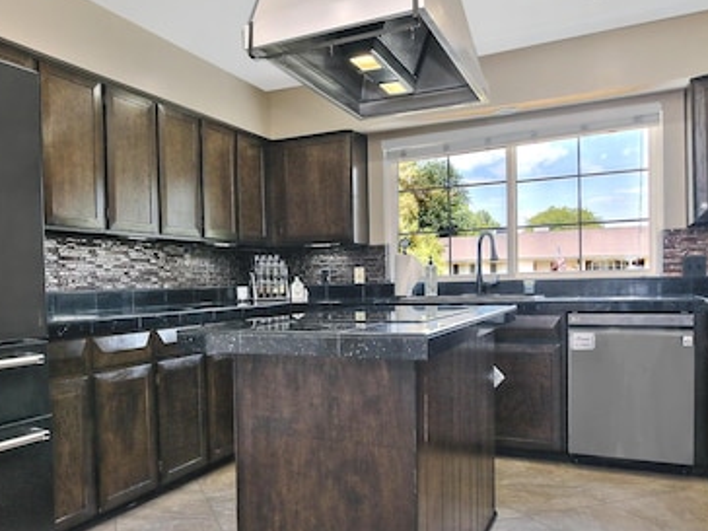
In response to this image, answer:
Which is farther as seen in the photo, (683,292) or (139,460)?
(683,292)

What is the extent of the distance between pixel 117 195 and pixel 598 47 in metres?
3.01

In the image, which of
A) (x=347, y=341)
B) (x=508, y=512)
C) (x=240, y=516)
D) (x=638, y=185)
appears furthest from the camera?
(x=638, y=185)

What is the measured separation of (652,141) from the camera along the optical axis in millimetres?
4374

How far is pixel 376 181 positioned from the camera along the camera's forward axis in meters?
5.08

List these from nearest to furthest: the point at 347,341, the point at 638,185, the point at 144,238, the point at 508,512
the point at 347,341
the point at 508,512
the point at 144,238
the point at 638,185

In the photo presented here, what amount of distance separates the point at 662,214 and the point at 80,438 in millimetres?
3651

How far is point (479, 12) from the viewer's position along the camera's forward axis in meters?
3.76

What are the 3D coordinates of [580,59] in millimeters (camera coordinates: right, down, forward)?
(1374, -1263, 4231)

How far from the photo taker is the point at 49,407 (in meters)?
2.18

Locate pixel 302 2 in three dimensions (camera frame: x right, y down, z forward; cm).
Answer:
(-17, -84, 210)

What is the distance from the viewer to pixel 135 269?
12.9ft

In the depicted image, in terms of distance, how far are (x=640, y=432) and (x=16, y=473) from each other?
3.14 m

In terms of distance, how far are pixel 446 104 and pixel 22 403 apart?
2.04m

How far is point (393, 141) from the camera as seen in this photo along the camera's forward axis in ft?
16.4

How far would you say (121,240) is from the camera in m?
3.79

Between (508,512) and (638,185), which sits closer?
(508,512)

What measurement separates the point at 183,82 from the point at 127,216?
108cm

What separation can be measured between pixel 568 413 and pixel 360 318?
1.94 meters

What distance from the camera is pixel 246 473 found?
199 centimetres

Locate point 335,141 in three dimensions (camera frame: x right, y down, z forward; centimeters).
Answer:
(-15, -91, 482)

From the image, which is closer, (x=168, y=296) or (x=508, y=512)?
(x=508, y=512)

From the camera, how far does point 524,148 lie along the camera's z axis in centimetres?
470
